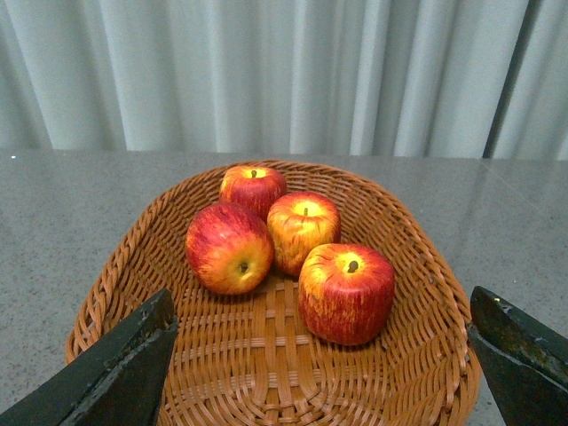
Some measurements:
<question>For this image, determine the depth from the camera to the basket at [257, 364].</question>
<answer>25 cm</answer>
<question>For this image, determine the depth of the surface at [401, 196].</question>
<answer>50 cm</answer>
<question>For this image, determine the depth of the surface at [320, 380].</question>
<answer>24 cm</answer>
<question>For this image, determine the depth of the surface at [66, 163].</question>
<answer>60 cm</answer>
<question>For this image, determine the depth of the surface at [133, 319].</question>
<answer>8 cm</answer>
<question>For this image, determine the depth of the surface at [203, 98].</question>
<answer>62 cm</answer>
